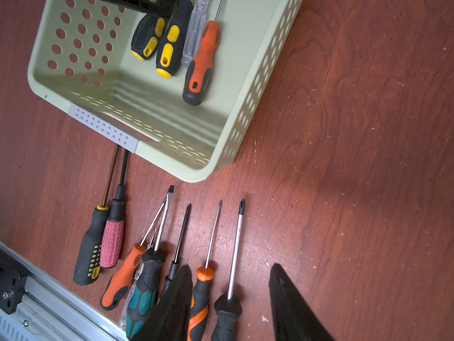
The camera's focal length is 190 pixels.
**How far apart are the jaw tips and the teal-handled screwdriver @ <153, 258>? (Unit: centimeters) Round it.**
Approximately 17 centimeters.

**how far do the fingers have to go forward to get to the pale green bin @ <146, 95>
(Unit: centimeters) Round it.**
Approximately 19 centimeters.

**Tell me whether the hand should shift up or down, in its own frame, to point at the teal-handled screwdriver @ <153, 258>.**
Down.

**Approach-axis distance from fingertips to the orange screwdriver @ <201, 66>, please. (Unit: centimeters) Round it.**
Approximately 17 centimeters.

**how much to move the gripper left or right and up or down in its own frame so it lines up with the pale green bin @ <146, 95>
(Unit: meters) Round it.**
Left 0.11 meters, up 0.06 meters.

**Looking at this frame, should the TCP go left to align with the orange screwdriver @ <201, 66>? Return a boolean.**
True

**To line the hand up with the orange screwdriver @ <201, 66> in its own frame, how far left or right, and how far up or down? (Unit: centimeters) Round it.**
Left 4 centimeters, up 9 centimeters.

